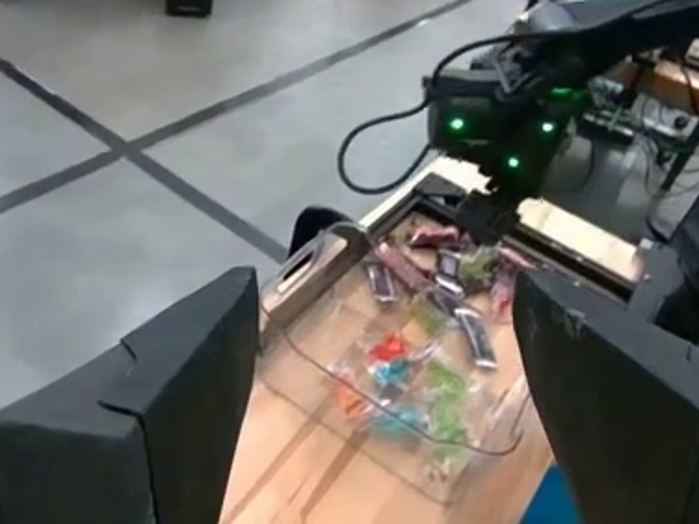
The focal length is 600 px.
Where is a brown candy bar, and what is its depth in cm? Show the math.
Position in the image: (406, 272)
Opposite edges: (377, 244), (424, 287)
Size in pixels = √((424 − 377)² + (287 − 244)²) = 64 px
True size ≈ 7.9 cm
Distance = focal length × true size / size in pixels = 600 × 7.9 / 64 = 74.1 cm
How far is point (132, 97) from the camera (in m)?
2.63
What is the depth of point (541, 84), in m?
0.51
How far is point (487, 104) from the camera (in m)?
0.54
